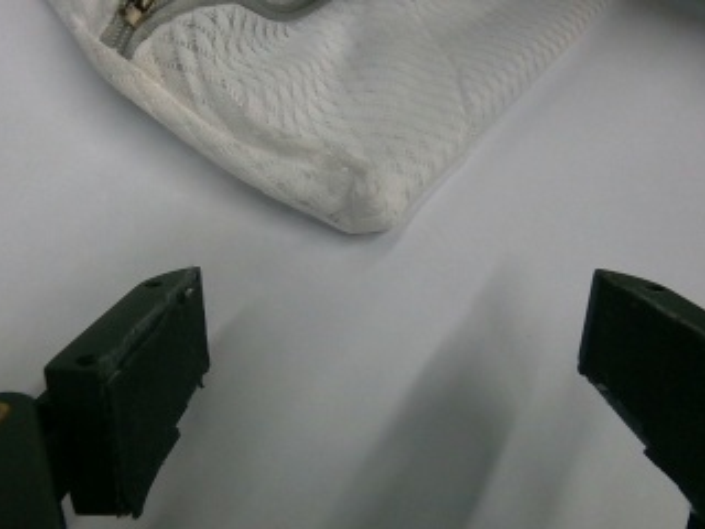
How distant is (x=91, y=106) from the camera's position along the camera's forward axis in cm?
13.4

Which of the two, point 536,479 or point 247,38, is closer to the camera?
point 536,479

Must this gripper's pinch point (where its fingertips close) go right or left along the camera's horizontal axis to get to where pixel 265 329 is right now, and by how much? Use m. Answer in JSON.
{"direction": "left", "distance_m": 0.030}

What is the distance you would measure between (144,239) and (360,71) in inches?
3.62

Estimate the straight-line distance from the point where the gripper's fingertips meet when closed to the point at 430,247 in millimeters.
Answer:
28

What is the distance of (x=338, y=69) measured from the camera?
0.525 ft

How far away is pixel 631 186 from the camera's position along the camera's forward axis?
0.548ft

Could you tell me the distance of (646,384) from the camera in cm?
7.8

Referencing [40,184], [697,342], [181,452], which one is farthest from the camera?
[40,184]

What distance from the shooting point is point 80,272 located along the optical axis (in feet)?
0.363

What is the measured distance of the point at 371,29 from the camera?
0.573 ft

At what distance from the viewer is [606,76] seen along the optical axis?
7.72 inches

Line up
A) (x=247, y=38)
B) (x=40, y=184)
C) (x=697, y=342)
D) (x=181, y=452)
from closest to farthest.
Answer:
1. (x=697, y=342)
2. (x=181, y=452)
3. (x=40, y=184)
4. (x=247, y=38)

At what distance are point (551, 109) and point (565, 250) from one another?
0.063 m

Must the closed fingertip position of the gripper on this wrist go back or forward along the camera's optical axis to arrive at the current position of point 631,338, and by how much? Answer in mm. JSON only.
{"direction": "back", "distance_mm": 32}

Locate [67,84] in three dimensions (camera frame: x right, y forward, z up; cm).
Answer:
(-8.2, 13.6, 5.2)

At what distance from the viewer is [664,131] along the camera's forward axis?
18.7 cm

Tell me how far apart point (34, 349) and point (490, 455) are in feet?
0.340

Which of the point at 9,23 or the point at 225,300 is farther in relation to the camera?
the point at 9,23

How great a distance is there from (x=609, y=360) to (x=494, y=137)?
0.322 ft

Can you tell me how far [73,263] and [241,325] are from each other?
0.042 meters

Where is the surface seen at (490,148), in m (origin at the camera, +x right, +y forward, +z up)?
(0.046, 0.161, 0.039)

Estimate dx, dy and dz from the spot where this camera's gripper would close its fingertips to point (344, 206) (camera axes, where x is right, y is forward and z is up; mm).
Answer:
(-12, 17, 23)

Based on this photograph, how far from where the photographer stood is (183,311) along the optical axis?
0.253 feet

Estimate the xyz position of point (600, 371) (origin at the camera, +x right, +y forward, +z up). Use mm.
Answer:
(46, 88, -20)

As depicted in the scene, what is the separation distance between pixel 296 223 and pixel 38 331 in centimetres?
6.4
